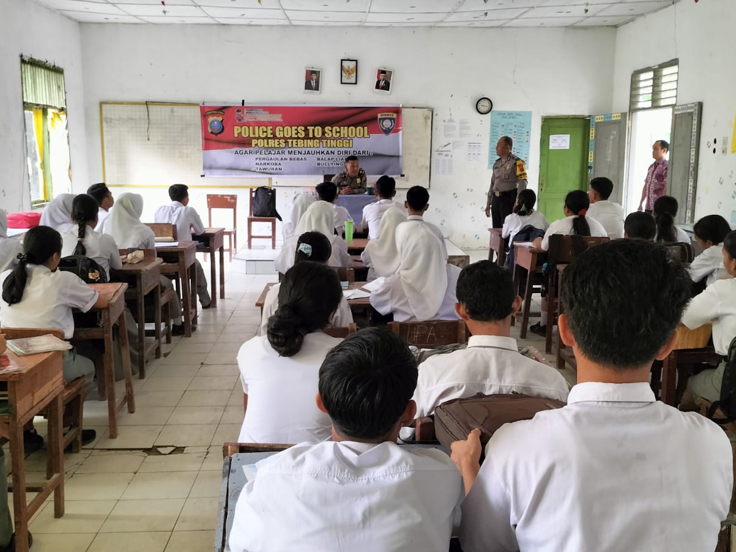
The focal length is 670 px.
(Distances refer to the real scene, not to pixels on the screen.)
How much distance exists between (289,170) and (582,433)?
8.31 metres

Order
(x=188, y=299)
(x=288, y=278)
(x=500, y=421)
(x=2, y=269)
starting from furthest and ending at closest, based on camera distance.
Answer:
(x=188, y=299)
(x=2, y=269)
(x=288, y=278)
(x=500, y=421)

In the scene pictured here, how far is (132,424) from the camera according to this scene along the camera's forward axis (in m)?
3.45

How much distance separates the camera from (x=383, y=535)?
1.05 metres

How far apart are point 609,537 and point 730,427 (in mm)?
2028

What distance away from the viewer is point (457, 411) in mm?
1342

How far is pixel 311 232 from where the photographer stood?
11.2 ft

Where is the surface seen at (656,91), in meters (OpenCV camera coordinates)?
(3.32, -2.12, 7.79)

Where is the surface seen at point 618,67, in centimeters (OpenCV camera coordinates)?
(328, -274, 885)

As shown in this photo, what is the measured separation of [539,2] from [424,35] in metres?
1.93

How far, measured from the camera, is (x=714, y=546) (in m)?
1.08

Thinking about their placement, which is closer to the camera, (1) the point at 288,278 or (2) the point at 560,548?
(2) the point at 560,548

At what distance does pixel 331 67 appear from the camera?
877cm

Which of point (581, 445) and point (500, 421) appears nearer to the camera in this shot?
point (581, 445)

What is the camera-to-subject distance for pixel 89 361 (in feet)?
10.2

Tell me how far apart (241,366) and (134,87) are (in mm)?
7648

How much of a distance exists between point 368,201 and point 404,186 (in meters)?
1.61

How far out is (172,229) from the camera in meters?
5.34

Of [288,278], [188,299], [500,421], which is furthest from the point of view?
[188,299]

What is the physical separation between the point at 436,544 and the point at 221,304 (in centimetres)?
528

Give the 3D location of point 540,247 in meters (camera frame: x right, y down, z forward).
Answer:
(1.25, -0.21, 4.89)

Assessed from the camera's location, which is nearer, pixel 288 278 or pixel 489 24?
pixel 288 278

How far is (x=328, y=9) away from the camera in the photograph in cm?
762
